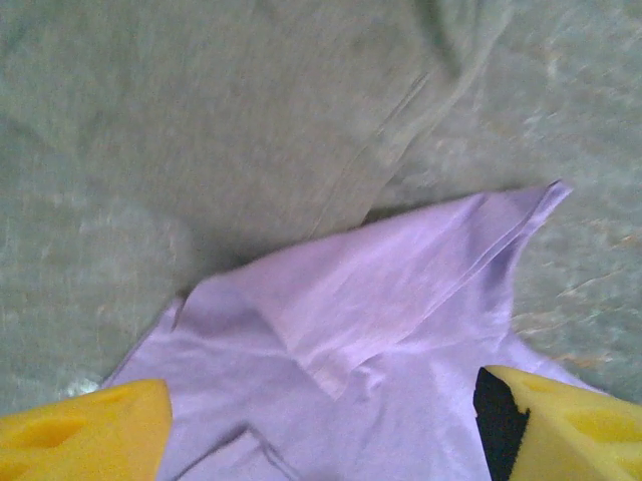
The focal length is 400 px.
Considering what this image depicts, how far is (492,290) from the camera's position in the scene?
9.82 inches

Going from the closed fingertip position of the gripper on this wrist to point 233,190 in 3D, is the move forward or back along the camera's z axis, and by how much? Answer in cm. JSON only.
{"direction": "forward", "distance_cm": 8.1}

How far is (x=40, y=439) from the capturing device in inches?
2.82

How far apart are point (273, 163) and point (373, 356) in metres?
0.133

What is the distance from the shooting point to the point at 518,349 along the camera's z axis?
259mm

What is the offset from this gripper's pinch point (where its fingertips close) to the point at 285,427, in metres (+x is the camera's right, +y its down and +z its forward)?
(-0.020, 0.079, 0.146)

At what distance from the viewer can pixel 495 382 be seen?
0.272 feet

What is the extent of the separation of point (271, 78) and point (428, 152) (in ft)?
0.338

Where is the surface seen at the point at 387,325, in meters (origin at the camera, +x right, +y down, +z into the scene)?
(0.040, 0.047, 0.222)

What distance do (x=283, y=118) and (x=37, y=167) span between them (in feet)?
0.420

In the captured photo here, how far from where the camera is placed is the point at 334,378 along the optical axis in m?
0.214

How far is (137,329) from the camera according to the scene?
216 millimetres

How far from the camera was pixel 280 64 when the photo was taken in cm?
18.0

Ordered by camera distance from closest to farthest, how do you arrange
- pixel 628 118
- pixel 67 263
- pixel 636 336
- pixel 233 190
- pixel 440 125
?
pixel 233 190 → pixel 67 263 → pixel 440 125 → pixel 628 118 → pixel 636 336

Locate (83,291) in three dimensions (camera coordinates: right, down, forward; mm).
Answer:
(-124, 26, 209)

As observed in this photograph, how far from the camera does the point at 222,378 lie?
228mm

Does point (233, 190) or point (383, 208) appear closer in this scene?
point (233, 190)

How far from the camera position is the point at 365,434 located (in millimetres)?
249

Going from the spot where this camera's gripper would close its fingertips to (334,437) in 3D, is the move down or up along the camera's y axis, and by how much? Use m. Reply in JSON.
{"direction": "down", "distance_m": 0.088}

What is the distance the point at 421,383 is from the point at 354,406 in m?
0.046

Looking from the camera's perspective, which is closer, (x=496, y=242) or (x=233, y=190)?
(x=233, y=190)

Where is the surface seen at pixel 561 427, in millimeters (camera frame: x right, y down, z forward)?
(39, 30, 63)

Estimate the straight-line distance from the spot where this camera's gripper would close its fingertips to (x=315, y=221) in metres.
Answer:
0.098

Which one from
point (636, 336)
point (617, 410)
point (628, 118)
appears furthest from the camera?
point (636, 336)

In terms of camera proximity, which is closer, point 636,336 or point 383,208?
point 383,208

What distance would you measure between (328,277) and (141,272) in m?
0.103

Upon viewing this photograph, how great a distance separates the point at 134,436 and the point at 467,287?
0.704 ft
